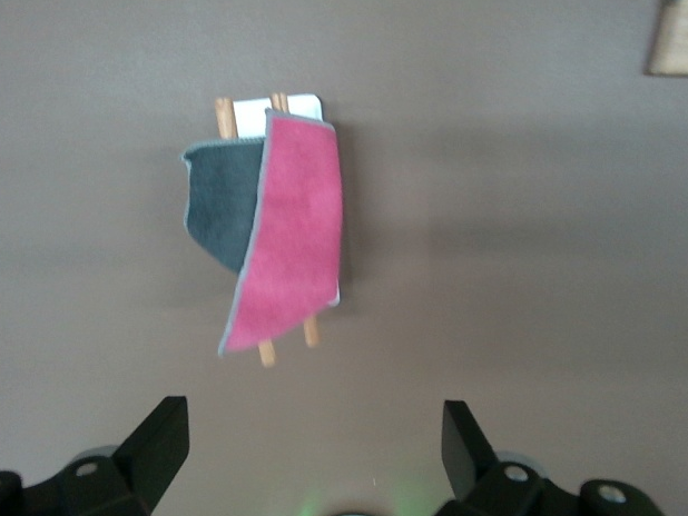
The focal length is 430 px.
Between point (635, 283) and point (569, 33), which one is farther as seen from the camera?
point (635, 283)

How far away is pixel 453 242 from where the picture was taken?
0.502m

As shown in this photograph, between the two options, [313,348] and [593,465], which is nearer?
[313,348]

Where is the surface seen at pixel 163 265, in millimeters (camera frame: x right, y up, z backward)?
(-219, -9, -521)

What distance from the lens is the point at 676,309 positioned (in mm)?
522

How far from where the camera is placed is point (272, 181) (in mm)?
355

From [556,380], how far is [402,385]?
0.200 metres

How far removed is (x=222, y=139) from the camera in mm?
348

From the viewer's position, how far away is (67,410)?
596 millimetres

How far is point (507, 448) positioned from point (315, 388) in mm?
283

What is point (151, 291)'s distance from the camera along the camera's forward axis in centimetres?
53.3

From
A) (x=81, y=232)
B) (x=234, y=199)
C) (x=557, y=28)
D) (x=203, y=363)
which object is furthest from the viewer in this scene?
(x=203, y=363)

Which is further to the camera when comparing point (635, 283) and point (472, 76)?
point (635, 283)

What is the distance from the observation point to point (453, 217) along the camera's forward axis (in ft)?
1.614

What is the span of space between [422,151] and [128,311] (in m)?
0.409

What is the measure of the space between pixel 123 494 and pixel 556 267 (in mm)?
510

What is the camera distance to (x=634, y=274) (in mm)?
508

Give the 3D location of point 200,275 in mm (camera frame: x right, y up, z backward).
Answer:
(-174, -21, -524)

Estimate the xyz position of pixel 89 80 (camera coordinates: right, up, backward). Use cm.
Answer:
(-26.9, 18.8, -45.3)

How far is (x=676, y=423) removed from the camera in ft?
1.891

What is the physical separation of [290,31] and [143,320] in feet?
1.266

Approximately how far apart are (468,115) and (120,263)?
43.7cm

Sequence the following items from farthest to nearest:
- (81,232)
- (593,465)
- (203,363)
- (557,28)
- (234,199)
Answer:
1. (593,465)
2. (203,363)
3. (81,232)
4. (557,28)
5. (234,199)
